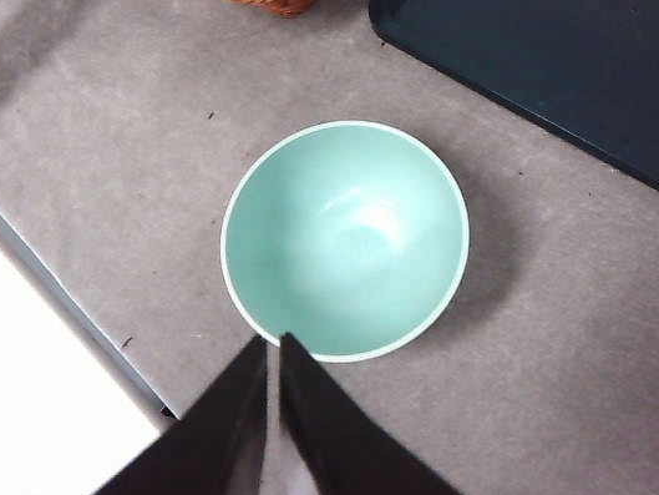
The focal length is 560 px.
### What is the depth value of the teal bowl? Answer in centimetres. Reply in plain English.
Somewhere near 32.6 cm.

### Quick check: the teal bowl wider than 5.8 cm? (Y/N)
Y

